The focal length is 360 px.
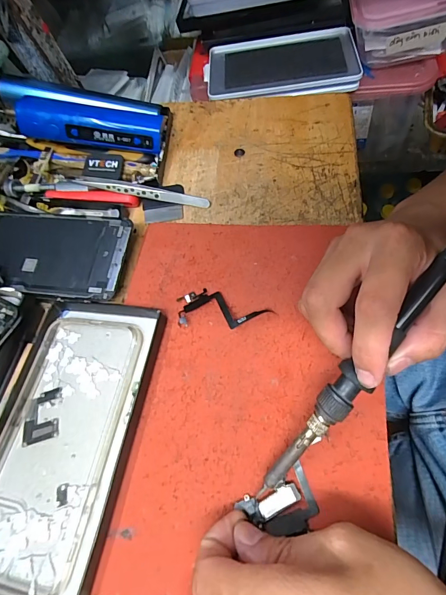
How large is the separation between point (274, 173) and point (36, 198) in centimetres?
22.9

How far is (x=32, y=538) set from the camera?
10.30 inches

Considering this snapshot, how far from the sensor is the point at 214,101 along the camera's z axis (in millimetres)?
388

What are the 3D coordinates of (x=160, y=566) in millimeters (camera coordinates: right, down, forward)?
(-34, 153, 243)

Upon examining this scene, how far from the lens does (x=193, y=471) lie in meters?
0.257

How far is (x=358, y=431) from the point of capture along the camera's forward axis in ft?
0.795

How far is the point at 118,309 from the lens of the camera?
0.310 metres

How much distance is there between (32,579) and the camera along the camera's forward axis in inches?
9.95

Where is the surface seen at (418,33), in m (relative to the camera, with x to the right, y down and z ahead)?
(0.215, -0.290, 0.339)

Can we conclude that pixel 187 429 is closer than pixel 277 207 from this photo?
Yes

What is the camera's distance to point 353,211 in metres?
0.303

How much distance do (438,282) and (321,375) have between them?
0.332 feet

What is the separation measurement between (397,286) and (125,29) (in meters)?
0.642

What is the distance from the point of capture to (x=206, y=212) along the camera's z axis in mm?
335

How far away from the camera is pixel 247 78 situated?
0.398 meters

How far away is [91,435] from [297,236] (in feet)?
0.693

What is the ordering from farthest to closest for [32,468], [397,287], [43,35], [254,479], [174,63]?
[174,63], [43,35], [32,468], [254,479], [397,287]

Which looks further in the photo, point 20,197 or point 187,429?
point 20,197

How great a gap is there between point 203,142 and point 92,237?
0.152m

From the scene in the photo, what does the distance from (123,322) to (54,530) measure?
0.436 ft

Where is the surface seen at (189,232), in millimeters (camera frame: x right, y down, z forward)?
(-29, -61, 324)

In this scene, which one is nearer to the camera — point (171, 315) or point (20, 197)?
point (171, 315)

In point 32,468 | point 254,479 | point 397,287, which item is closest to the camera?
point 397,287
